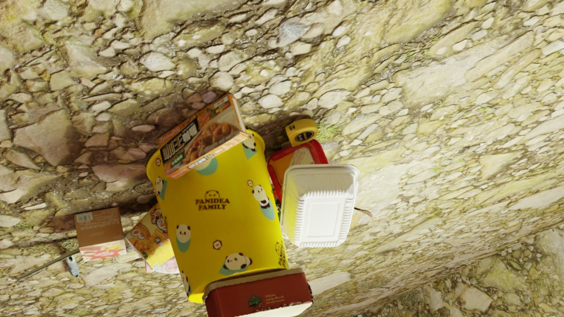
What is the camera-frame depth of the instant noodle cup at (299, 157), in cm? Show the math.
Edge pixels: (271, 183), (320, 144)
True size across the view ≈ 12.5 cm
Apparent size = sqrt((320 - 271)^2 + (183 - 144)^2) = 63 px
Focal length ≈ 530 px
Distance = focal length * true size / apparent size = 530 * 12.5 / 63 = 105.2 cm
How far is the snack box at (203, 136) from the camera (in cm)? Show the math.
Edge pixels: (160, 159), (240, 114)
True size across the view ≈ 14.7 cm
Apparent size = sqrt((240 - 160)^2 + (159 - 114)^2) = 92 px
Distance = focal length * true size / apparent size = 530 * 14.7 / 92 = 84.7 cm
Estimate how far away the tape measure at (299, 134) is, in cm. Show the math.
Edge pixels: (287, 136), (316, 125)
True size across the view ≈ 5.7 cm
Apparent size = sqrt((316 - 287)^2 + (136 - 125)^2) = 31 px
Distance = focal length * true size / apparent size = 530 * 5.7 / 31 = 97.5 cm
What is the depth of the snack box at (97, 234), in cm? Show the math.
Edge pixels: (96, 210), (104, 258)
True size across the view ≈ 10.3 cm
Apparent size = sqrt((104 - 96)^2 + (258 - 210)^2) = 49 px
Distance = focal length * true size / apparent size = 530 * 10.3 / 49 = 111.4 cm
